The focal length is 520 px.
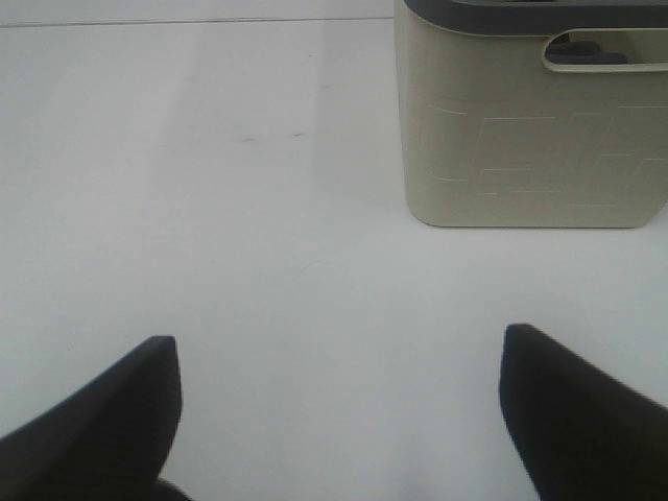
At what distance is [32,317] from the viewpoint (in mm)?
413

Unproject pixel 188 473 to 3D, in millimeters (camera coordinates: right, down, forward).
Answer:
(-93, 154, 337)

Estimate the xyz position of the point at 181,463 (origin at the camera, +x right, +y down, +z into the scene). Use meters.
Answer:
(-0.099, 0.149, 0.340)

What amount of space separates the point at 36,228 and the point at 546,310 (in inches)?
17.33

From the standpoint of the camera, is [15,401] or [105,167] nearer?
[15,401]

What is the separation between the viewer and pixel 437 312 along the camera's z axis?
0.41 metres

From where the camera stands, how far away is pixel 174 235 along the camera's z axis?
46.3 centimetres

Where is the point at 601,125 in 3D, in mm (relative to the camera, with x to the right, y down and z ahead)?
(181, -72, 357)

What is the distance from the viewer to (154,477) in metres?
0.10

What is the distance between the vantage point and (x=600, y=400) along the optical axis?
0.277 ft

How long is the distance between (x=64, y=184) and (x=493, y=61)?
40.7cm

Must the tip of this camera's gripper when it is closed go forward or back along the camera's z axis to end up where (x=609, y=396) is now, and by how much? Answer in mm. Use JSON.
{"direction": "back", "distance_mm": 35}

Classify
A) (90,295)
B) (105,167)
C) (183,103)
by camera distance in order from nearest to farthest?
(90,295) → (105,167) → (183,103)

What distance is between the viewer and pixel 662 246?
0.44 m

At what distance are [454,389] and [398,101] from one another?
1.080ft

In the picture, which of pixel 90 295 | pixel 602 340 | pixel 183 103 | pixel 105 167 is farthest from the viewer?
pixel 183 103

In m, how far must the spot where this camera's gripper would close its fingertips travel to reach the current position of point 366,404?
0.26

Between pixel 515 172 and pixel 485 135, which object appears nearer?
pixel 485 135

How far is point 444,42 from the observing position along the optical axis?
315mm

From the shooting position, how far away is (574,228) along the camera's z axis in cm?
45.6

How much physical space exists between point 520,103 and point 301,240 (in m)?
0.21

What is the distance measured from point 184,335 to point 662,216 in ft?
1.37

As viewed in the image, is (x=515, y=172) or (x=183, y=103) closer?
(x=515, y=172)

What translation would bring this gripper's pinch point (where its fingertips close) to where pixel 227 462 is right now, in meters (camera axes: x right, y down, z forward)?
(-0.069, 0.118, 0.220)

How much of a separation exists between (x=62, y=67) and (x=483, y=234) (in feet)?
1.74

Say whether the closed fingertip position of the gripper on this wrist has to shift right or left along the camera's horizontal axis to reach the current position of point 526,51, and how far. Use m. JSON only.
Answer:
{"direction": "right", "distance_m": 0.113}

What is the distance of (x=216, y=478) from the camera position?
33.4 cm
